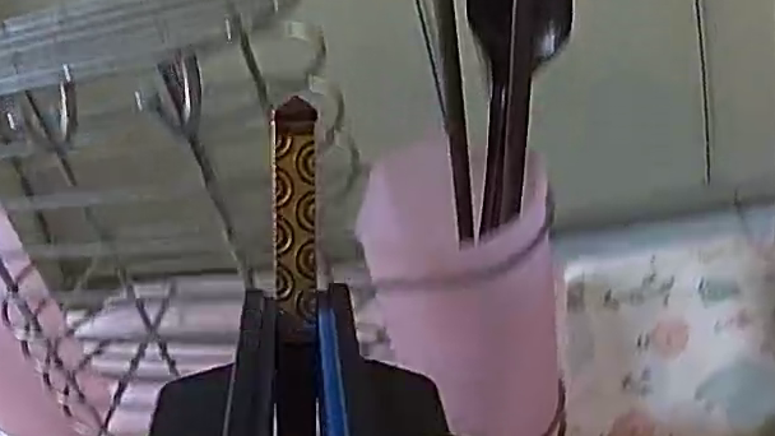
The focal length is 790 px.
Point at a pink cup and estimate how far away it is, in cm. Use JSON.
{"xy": [469, 315], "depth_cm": 24.4}
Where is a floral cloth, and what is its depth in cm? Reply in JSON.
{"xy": [688, 349], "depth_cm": 32.5}
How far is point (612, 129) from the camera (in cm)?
108.9
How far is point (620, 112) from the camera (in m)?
1.076
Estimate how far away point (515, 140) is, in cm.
23.1
